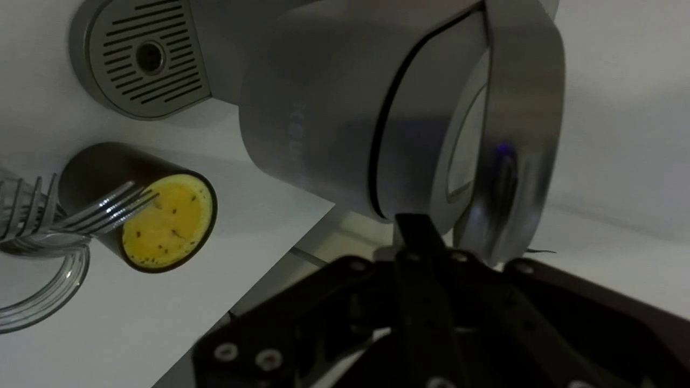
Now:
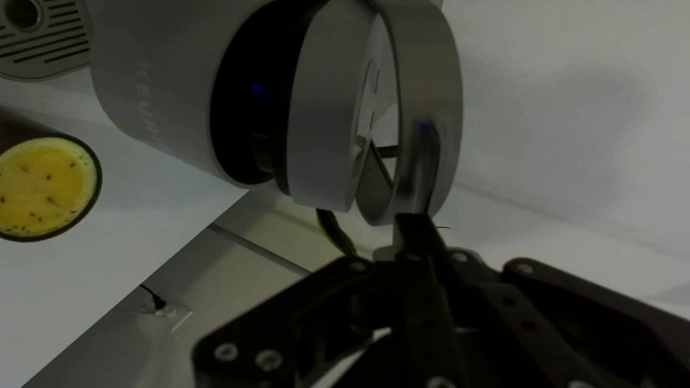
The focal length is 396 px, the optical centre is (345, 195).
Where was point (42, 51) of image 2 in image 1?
[163, 92]
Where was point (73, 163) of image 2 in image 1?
[194, 196]
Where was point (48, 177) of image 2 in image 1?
[174, 211]
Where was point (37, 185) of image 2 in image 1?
[165, 219]
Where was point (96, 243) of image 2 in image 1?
[197, 269]
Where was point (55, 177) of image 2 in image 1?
[179, 210]
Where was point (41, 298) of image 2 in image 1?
[151, 322]
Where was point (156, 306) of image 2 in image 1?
hidden
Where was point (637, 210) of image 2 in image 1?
out of view
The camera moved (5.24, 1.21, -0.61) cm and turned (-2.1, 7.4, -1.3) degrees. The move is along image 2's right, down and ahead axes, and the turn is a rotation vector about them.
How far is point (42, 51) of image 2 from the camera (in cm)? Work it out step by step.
Same point in image 1: (163, 92)
Lens distortion: small
Without the rotation = (163, 92) rotated by (2.1, -7.4, 1.3) degrees = (97, 63)
Shift in x = 97 - 42 = 55 px
Pixels from centre = 97 - 345 = -248 px
Depth = (focal length * move right - pixels from centre * move ahead) / shift = (396 * 5.24 - (-248) * (-0.61)) / 55 = (2075.04 - 151.28) / 55 = 1923.76 / 55 = 35.0 cm
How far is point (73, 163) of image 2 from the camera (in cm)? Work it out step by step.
Same point in image 1: (194, 196)
Lens distortion: small
Without the rotation = (194, 196) rotated by (2.1, -7.4, 1.3) degrees = (132, 177)
Shift in x = 132 - 73 = 59 px
Pixels from centre = 132 - 345 = -213 px
Depth = (focal length * move right - pixels from centre * move ahead) / shift = (396 * 5.24 - (-213) * (-0.61)) / 59 = (2075.04 - 129.93) / 59 = 1945.11 / 59 = 33.0 cm
